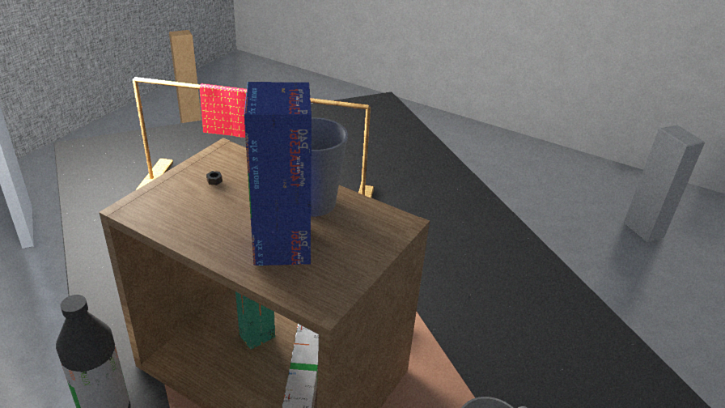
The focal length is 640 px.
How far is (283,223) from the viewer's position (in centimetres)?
71.2

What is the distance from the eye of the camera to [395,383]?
97.2 cm

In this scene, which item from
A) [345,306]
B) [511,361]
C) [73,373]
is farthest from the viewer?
[511,361]

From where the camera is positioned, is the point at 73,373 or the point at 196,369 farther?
the point at 196,369

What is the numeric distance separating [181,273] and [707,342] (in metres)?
2.08

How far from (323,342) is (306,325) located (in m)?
0.03

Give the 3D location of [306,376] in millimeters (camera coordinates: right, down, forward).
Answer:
(-82, 251, 927)

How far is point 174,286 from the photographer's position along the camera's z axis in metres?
0.98

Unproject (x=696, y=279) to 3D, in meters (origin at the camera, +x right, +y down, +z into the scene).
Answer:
(1.365, 0.310, 2.599)

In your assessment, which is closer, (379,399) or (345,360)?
(345,360)

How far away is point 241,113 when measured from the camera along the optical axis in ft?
4.08

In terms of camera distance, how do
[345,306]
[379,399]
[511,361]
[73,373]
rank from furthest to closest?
1. [511,361]
2. [379,399]
3. [73,373]
4. [345,306]

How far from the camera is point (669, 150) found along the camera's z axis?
2.57m

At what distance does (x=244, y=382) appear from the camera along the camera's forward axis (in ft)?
3.14

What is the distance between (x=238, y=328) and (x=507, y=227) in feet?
1.97

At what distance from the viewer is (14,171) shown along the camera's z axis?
245.3 centimetres

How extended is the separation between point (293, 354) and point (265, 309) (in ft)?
0.27

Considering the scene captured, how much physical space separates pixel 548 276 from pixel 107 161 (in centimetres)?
99.1

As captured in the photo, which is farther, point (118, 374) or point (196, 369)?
point (196, 369)

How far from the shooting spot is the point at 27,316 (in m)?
2.25

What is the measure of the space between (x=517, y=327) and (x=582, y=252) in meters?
1.74

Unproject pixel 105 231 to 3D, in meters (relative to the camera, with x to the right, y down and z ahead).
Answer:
(-0.334, 0.036, 0.827)

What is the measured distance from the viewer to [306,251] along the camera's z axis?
74.0 cm
